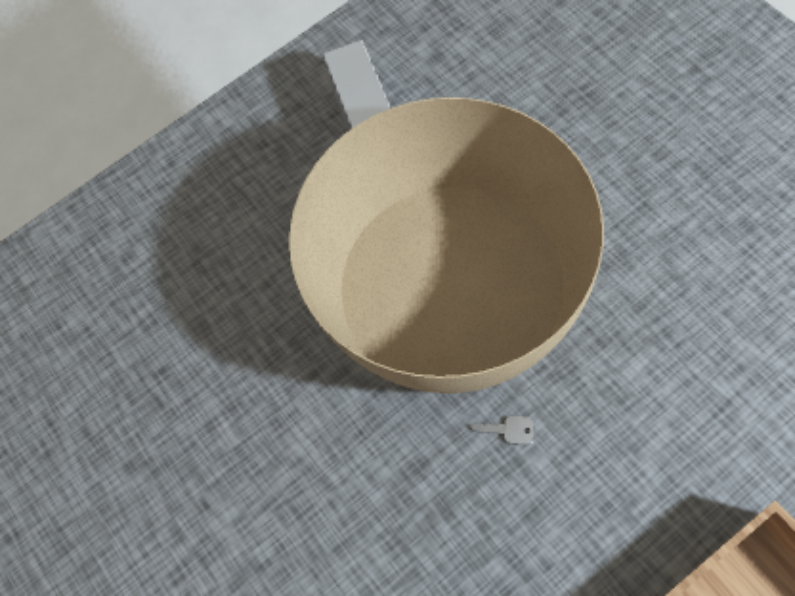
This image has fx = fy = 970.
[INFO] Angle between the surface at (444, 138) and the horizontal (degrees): 78
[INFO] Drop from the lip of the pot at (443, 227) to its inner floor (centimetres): 9.1
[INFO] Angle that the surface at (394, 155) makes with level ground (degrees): 77
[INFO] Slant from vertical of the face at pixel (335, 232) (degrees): 17
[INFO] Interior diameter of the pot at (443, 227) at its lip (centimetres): 20.2
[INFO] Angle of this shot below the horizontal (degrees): 66
